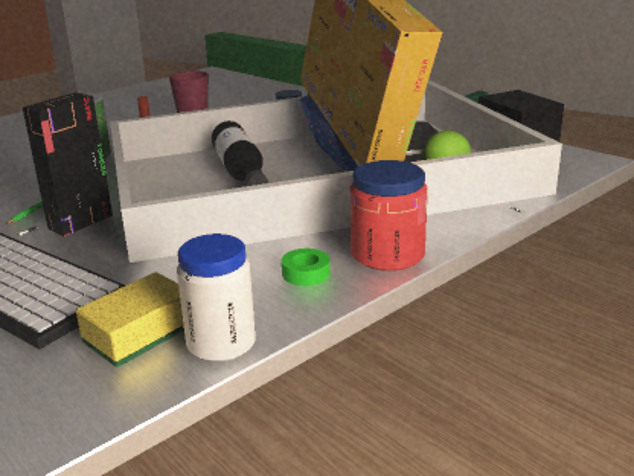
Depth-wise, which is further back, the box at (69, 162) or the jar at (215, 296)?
The box
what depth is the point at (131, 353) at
Approximately 26.6 in
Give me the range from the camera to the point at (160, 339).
Approximately 27.6 in
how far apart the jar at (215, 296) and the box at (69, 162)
Approximately 15.7 in
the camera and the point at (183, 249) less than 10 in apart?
No
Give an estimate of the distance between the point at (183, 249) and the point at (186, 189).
Approximately 17.0 in
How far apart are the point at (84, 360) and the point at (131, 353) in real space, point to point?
Approximately 2.0 in
